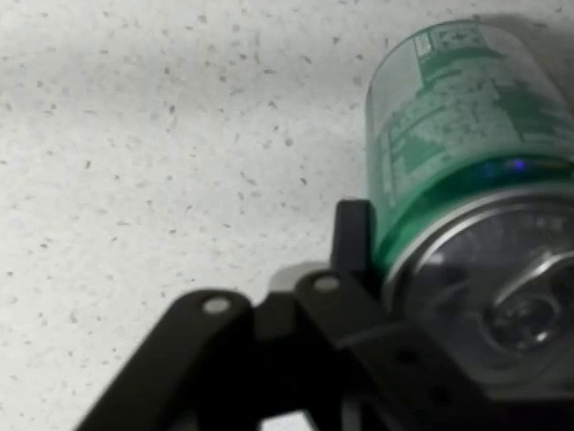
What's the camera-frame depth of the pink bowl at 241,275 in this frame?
can't see any pink bowl
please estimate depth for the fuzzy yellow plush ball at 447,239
no fuzzy yellow plush ball in view
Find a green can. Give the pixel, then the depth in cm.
470,112, 14.7 cm
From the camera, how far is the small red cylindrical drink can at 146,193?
small red cylindrical drink can not visible
